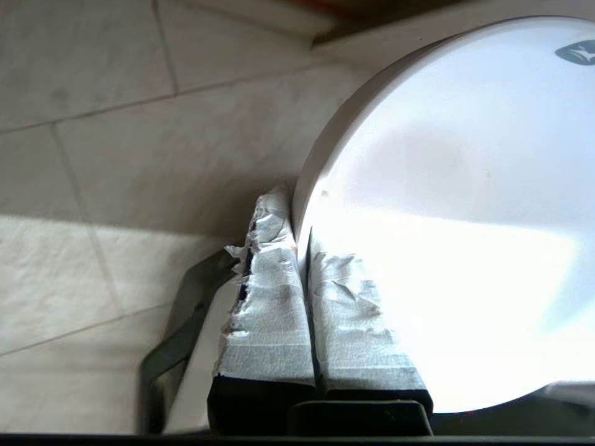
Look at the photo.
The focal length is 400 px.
Question: Between the spot at pixel (437, 181) and the spot at pixel (94, 257), how much farther out is the latter? Round it.
Answer: Behind the spot at pixel (437, 181), at a greater camera distance, sits the spot at pixel (94, 257), by 19 in.

Question: Give the depth of the dish at (474, 204) relative to the camera. Round it.
Answer: In this image, the depth of the dish at (474, 204) is roughly 5 in.

Question: Could you estimate how much farther the spot at pixel (286, 173) is from the camera than the spot at pixel (516, 59)? Round it.
Answer: The depth of the spot at pixel (286, 173) minus the depth of the spot at pixel (516, 59) comes out to 23 in.

Question: Hey, which is nearer the camera, the spot at pixel (21, 27) or the spot at pixel (408, 192)?
Answer: Between the spot at pixel (21, 27) and the spot at pixel (408, 192), the one more in the foreground is the spot at pixel (408, 192).

Question: how far away is the spot at pixel (543, 336) from the camera in this shot
Round it.
Answer: The spot at pixel (543, 336) is at a depth of 5 in.

Question: Work out how far the spot at pixel (94, 257) is from the dish at (474, 204). Round it.
Answer: The vector from the spot at pixel (94, 257) to the dish at (474, 204) has a length of 24 in.

Question: In the actual world, the spot at pixel (286, 173) is how far from the spot at pixel (408, 192)? Round it.
Answer: The estimated distance from the spot at pixel (408, 192) to the spot at pixel (286, 173) is 23 in.

